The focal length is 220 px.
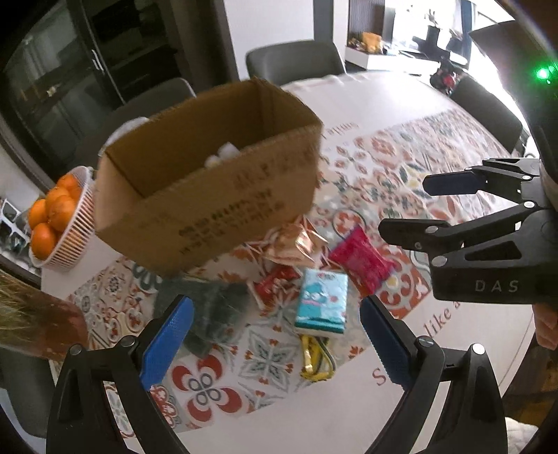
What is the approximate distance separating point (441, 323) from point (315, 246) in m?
0.219

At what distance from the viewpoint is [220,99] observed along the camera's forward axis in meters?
0.234

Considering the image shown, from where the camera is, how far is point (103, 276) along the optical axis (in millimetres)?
286

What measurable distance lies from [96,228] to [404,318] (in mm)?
357

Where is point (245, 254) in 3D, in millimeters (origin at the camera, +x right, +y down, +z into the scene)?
(-41, 23, 286)

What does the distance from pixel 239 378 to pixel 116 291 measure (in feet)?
0.781

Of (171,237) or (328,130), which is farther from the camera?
(328,130)

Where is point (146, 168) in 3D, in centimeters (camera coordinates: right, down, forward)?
(-19.0, -10.0, 26.0)

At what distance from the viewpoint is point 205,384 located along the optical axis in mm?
212

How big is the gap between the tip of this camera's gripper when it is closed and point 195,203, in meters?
0.106

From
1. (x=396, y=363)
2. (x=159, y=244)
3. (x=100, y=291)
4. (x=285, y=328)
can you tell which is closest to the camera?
(x=396, y=363)

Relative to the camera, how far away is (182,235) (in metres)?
0.205

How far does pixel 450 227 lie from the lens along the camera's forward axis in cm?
8.1

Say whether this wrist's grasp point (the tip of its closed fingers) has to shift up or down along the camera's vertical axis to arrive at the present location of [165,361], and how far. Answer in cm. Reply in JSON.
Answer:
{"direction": "down", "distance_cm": 2.0}

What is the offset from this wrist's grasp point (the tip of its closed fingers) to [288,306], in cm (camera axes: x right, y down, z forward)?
(1.5, 4.9, 12.1)

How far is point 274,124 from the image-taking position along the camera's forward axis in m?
0.268

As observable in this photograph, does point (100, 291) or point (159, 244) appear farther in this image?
point (100, 291)

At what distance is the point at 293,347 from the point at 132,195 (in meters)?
0.301

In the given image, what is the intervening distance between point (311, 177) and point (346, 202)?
107 millimetres

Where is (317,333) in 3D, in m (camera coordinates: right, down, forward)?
(0.043, 0.100, 0.206)

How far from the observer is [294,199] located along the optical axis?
0.255 meters

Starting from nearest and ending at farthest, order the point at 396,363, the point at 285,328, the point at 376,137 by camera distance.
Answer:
1. the point at 396,363
2. the point at 285,328
3. the point at 376,137

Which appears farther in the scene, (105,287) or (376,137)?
(376,137)

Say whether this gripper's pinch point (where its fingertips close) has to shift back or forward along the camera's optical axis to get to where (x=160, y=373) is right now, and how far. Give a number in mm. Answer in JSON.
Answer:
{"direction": "back", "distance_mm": 63}

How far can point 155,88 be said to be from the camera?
37.8 cm

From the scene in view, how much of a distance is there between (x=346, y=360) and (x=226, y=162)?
245mm

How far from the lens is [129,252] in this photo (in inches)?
7.11
